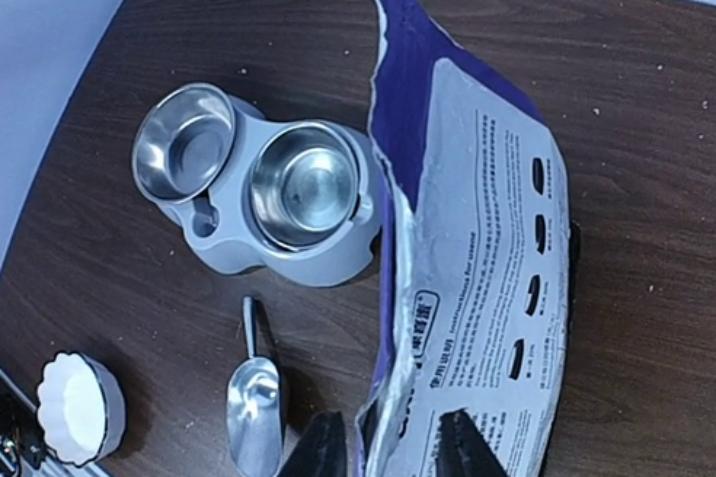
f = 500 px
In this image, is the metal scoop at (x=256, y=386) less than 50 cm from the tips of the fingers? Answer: Yep.
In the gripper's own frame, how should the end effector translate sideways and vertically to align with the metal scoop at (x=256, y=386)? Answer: Left 11.4 cm / down 24.9 cm.
